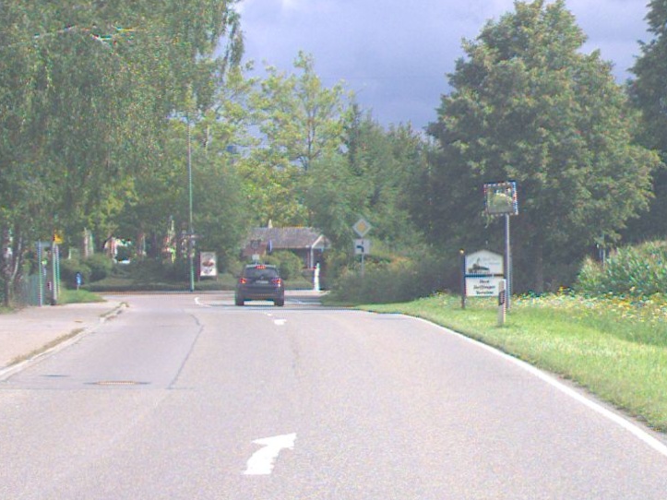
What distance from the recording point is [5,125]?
185ft

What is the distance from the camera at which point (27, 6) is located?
66.0 metres

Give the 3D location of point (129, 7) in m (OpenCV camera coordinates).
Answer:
(-4.30, -5.07, 67.14)

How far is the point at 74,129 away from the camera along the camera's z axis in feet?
229

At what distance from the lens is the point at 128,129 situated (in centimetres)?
7484

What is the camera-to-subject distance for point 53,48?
65794 mm

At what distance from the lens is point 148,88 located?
67866 millimetres

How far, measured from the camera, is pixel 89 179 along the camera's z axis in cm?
8035

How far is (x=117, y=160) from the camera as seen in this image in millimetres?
79226

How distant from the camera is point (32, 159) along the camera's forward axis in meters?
69.0
